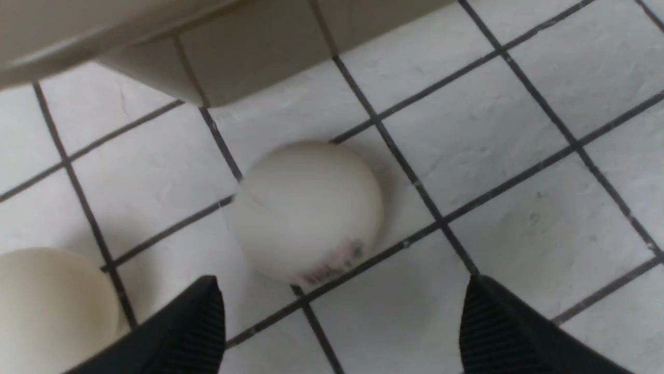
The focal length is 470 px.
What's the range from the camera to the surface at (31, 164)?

6.2 in

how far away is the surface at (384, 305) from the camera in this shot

5.4 in

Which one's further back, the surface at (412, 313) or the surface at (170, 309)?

The surface at (412, 313)

